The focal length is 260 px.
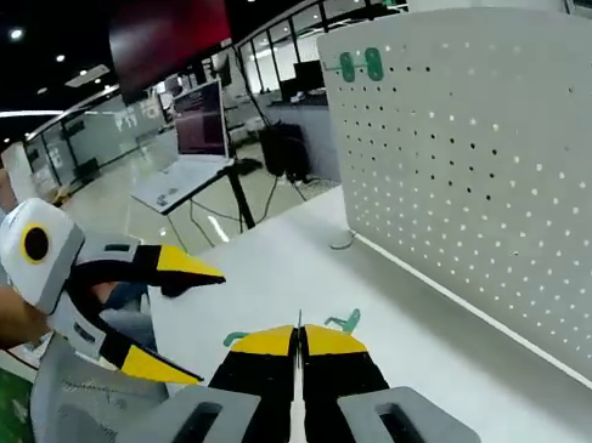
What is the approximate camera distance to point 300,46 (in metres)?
4.061

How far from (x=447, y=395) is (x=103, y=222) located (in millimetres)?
4195

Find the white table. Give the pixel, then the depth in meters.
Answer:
(306, 271), 0.450 meters

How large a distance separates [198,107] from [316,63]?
2.316m

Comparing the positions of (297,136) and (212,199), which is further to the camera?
(212,199)

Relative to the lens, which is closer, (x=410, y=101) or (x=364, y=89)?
(x=410, y=101)

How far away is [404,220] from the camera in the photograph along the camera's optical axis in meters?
0.356

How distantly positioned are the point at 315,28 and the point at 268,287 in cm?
481.5

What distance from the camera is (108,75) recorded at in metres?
4.013

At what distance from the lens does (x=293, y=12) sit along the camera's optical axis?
12.224 feet

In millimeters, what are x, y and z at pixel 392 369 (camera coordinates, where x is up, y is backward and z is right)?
(-186, -265, 118)

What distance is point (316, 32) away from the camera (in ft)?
12.033

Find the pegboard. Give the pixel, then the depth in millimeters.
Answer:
(513,186), 183 millimeters

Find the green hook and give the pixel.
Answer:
(343,322)

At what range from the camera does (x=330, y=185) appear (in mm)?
2465

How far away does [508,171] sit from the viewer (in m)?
0.182

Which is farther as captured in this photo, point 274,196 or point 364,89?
point 274,196

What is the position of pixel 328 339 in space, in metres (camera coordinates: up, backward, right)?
(-0.046, -0.093, 0.013)

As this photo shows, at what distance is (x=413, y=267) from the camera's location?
38.0 cm

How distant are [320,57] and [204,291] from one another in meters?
0.456
